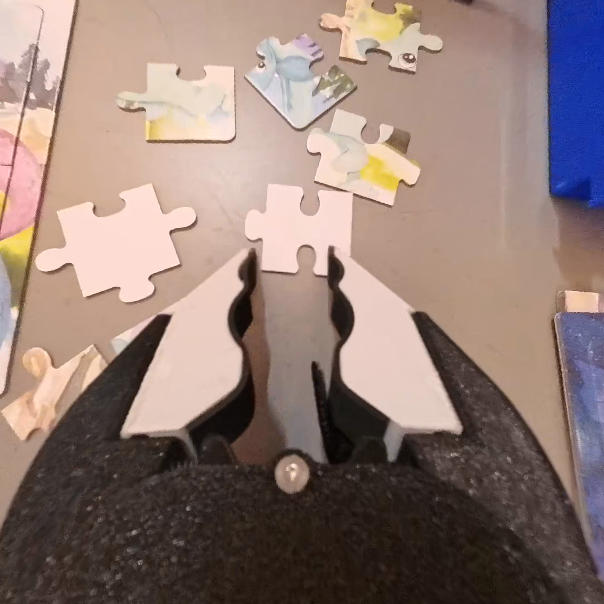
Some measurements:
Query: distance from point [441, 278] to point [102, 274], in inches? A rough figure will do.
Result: 7 in
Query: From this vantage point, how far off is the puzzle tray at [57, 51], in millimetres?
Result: 149 mm
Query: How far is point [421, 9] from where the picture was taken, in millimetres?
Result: 176 mm
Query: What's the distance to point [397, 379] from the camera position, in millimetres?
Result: 75 mm
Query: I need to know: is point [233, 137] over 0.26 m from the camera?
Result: no
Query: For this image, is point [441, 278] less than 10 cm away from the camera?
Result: no
